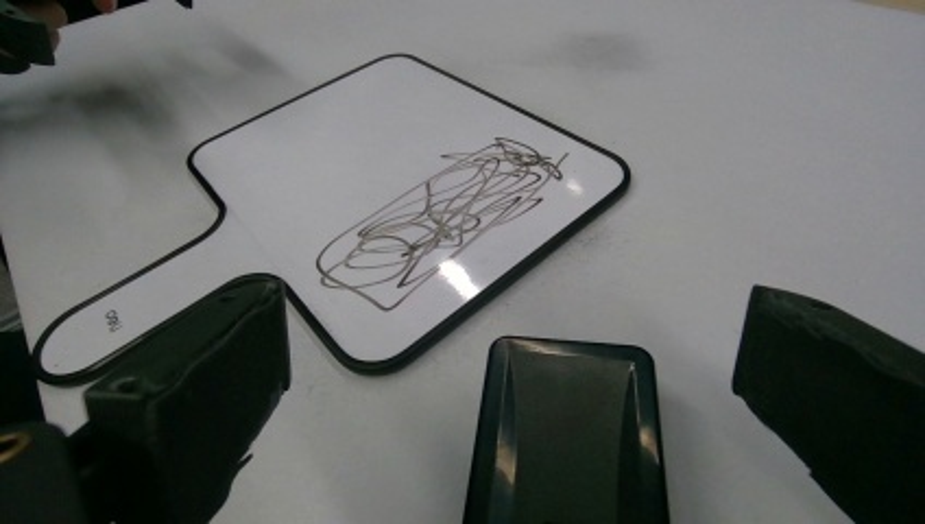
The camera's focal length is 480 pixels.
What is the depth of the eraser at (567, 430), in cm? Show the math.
True span ~ 4.8 cm
Edge pixels: (478, 430), (659, 430)
Span in pixels = 659 - 478 = 181 px
Depth = focal length * true span / span in pixels = 480 * 4.8 / 181 = 12.7 cm
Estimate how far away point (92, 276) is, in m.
0.224
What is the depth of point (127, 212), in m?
0.253
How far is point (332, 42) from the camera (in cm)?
36.8
